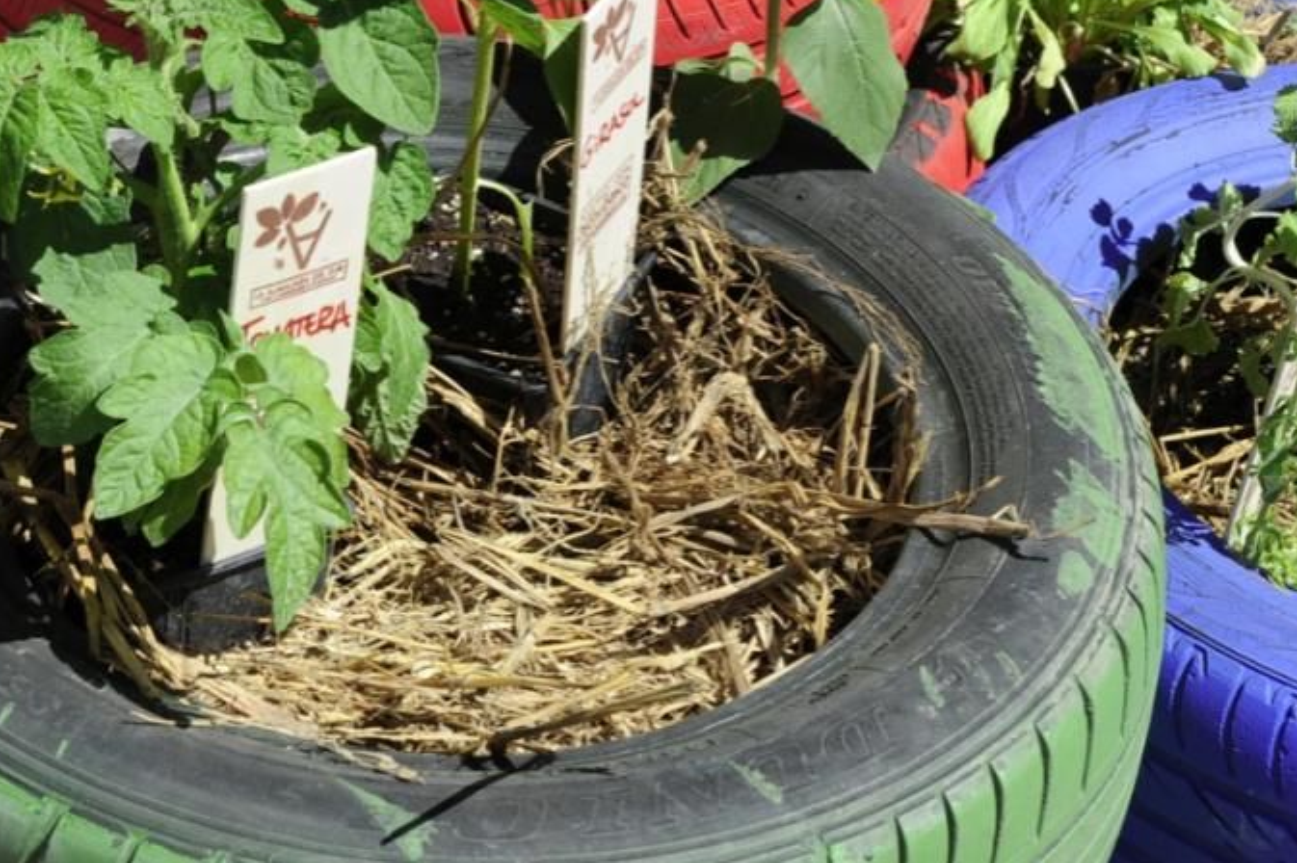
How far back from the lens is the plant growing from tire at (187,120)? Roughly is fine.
1.4 m.
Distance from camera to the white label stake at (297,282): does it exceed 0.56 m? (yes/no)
Yes.
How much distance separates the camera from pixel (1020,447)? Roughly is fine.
1.5 m.
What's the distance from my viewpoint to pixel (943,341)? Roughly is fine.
1.6 m.
